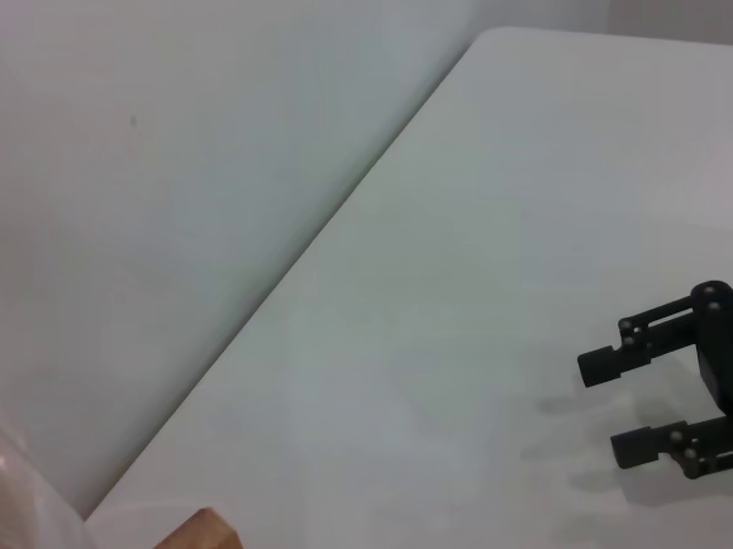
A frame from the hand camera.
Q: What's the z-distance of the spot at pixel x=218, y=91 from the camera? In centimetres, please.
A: 42.8 cm.
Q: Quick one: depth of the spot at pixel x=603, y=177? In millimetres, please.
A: Approximately 576 mm.
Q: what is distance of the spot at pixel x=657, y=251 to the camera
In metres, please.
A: 0.512 m.
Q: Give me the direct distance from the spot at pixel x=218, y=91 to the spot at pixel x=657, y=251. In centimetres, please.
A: Somewhere around 29.7 cm.
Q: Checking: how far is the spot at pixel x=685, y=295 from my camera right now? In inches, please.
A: The camera is 18.9 in from the spot at pixel x=685, y=295.
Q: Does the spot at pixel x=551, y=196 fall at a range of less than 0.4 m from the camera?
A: No
